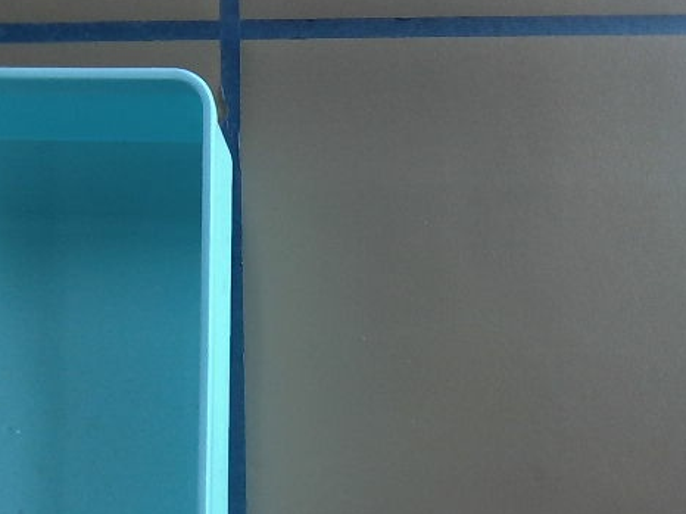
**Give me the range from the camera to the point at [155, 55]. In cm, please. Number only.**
35.8

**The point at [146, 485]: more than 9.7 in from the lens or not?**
yes

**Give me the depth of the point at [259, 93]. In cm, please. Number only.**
35.9

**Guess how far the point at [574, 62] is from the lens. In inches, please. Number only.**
14.2

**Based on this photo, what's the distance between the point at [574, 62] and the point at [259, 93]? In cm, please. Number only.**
16.5

